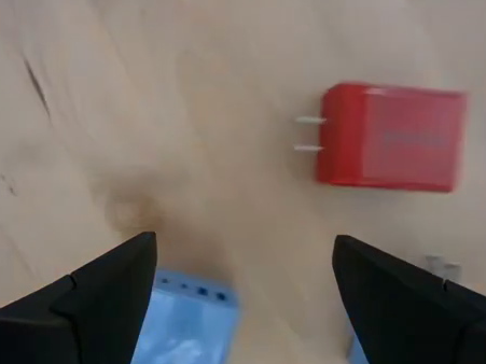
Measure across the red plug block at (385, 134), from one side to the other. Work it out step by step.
Physical size ≈ 4.4 cm
Edge pixels: (381, 188), (390, 86)
Size in the image = sqrt((390 - 381)^2 + (188 - 86)^2) = 102 px
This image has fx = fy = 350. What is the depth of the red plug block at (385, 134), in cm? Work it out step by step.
Depth = focal length * physical size / size in the image = 350 * 4.4 / 102 = 15.1 cm
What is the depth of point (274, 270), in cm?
18.1
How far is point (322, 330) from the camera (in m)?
0.18
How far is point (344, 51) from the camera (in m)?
0.17
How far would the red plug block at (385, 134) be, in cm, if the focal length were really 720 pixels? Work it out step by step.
Depth = focal length * physical size / size in the image = 720 * 4.4 / 102 = 31.1 cm
